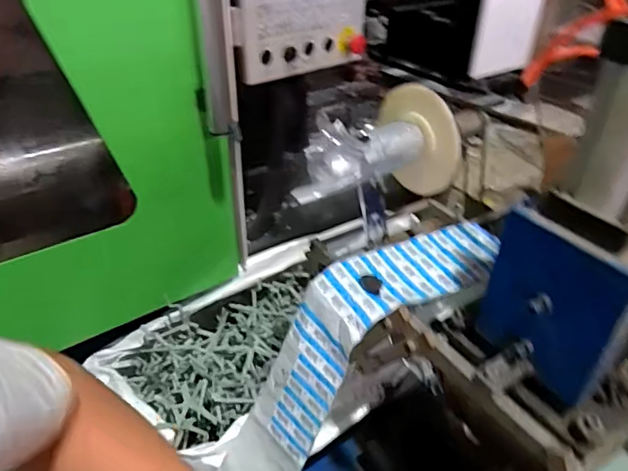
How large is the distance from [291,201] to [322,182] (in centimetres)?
77.8

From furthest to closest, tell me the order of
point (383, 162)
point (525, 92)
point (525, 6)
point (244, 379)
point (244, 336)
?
point (525, 92), point (525, 6), point (244, 336), point (244, 379), point (383, 162)

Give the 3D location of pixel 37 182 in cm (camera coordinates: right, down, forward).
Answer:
(-56.0, -10.6, 102.6)

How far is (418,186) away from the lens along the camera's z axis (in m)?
0.656

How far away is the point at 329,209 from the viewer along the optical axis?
4.122 feet

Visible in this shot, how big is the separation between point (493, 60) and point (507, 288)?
59.81 inches

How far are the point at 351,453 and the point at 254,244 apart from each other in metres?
0.506

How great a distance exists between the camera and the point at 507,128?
1.797 meters

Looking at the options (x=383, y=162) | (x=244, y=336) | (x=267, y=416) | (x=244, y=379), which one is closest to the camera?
(x=383, y=162)

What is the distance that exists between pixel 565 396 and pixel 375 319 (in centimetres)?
20.1

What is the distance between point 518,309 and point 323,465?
0.629 meters

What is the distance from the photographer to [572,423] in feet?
1.521

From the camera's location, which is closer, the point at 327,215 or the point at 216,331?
the point at 216,331

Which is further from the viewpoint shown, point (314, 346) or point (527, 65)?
point (527, 65)

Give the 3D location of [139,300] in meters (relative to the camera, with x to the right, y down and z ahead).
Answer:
(-0.401, 0.150, 1.160)

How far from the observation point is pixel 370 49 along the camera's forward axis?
2317mm

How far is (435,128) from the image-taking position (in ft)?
2.020

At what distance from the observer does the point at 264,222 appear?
1.223 m

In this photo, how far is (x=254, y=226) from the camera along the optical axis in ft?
4.058

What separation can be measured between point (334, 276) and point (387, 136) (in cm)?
18.3

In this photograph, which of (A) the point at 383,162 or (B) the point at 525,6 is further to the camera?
(B) the point at 525,6

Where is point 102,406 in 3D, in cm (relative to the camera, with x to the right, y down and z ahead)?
(-16.8, 13.6, 40.2)

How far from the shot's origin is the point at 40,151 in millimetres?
1000
